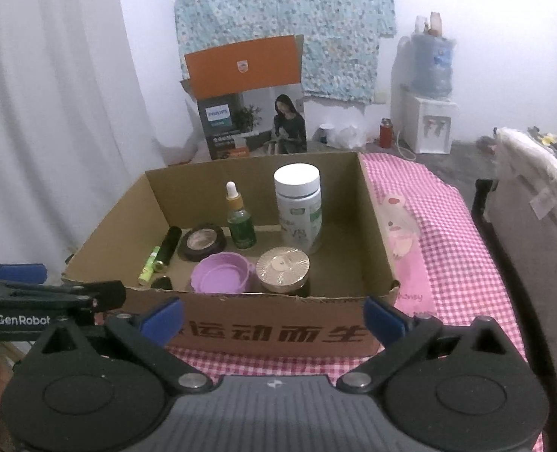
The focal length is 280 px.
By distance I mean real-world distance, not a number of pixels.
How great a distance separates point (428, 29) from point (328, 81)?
0.70 metres

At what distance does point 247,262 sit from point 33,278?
0.23m

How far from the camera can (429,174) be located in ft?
1.49

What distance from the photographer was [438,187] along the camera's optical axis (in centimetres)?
41.9

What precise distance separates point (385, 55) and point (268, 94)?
913mm

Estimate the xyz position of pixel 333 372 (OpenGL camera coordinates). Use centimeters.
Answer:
(5.0, -13.0, -22.4)

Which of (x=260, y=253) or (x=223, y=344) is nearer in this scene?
(x=223, y=344)

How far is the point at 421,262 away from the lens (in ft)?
1.01

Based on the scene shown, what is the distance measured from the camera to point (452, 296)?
26.3 cm

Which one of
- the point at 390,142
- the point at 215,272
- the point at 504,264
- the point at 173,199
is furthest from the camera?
the point at 390,142

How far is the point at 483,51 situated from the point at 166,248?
200.2 centimetres

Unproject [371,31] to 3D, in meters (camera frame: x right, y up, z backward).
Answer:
(0.542, 1.127, -1.281)

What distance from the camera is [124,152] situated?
1315 mm

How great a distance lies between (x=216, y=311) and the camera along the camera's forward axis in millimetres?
193

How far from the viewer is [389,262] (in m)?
0.18

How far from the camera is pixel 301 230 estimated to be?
0.32 m

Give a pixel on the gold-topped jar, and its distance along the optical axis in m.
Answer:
(284,267), 0.279 m

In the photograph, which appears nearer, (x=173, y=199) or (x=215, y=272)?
(x=215, y=272)
